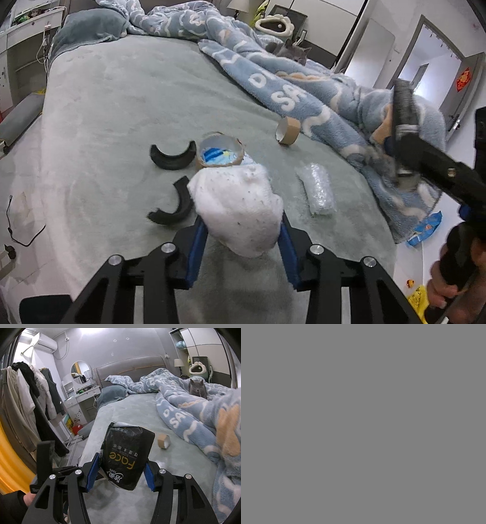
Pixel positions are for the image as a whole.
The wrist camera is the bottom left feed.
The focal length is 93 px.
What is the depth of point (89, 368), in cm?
152.0
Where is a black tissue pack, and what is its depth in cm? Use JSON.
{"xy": [127, 458], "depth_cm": 9.7}
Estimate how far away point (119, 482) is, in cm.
9.6
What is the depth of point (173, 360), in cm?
150.0
